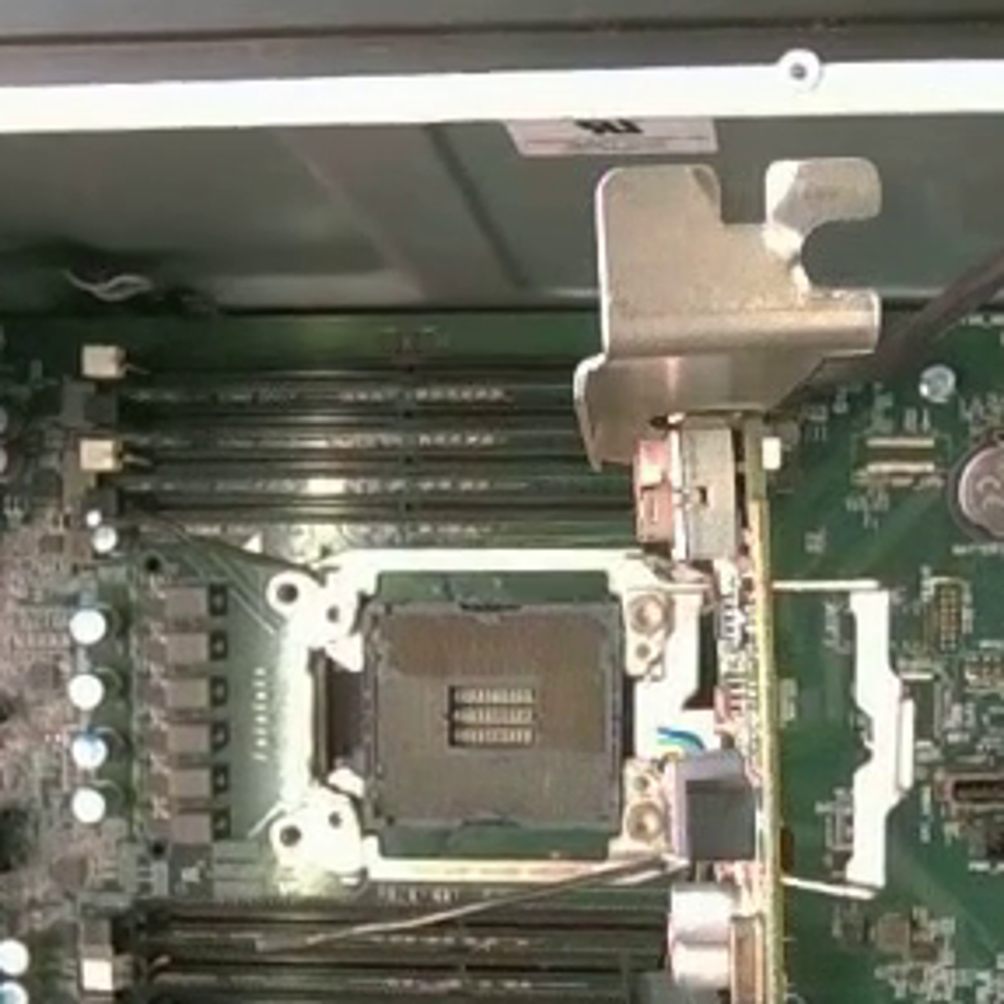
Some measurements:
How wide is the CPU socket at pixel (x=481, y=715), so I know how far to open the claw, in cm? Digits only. 8.2
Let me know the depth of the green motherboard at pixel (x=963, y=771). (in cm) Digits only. 30.8
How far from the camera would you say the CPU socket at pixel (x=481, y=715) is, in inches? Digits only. 12.3
